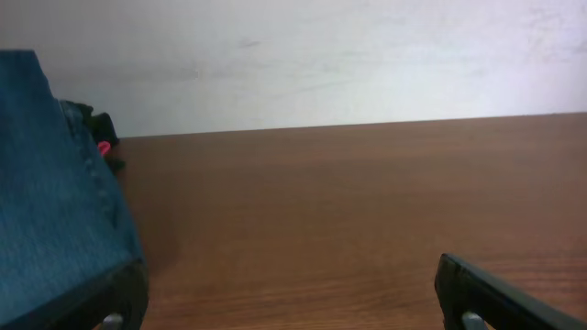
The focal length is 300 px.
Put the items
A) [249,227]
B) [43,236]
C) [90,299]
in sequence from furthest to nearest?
[249,227] → [43,236] → [90,299]

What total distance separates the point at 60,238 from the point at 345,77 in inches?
19.72

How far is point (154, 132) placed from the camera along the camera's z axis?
616 millimetres

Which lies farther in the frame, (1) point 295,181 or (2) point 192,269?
(1) point 295,181

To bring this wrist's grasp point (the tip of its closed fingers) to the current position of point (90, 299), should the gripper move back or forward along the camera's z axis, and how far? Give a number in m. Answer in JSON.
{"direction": "back", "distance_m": 0.026}

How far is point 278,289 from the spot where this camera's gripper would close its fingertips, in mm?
211

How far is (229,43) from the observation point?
0.536 meters

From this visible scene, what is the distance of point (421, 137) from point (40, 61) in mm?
715

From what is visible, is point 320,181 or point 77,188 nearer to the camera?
point 77,188

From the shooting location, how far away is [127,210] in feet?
1.191

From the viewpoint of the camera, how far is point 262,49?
1.786 feet

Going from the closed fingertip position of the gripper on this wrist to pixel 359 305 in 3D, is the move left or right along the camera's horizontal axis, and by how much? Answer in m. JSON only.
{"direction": "right", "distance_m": 0.060}

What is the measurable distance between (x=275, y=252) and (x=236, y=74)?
36.9 centimetres

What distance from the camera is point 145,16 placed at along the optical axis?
507 mm

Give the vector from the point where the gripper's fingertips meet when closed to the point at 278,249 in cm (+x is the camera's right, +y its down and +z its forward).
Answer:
(-1.7, 6.0, 23.6)

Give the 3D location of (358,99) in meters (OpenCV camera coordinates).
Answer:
(0.130, -0.134, 0.605)

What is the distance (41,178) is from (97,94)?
0.338 metres

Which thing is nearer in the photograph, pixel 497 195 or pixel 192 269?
pixel 192 269

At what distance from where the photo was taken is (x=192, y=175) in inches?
18.65

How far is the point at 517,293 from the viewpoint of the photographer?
6.7cm

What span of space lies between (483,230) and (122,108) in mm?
639

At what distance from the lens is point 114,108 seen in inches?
22.98

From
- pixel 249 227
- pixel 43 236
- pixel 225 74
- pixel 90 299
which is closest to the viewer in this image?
pixel 90 299

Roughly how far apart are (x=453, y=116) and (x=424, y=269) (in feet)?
1.468

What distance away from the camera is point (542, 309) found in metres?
0.061

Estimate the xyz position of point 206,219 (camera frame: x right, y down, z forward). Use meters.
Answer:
(-0.112, 0.069, 0.381)

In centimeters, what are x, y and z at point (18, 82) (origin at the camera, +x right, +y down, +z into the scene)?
(-32.6, -9.9, 34.9)
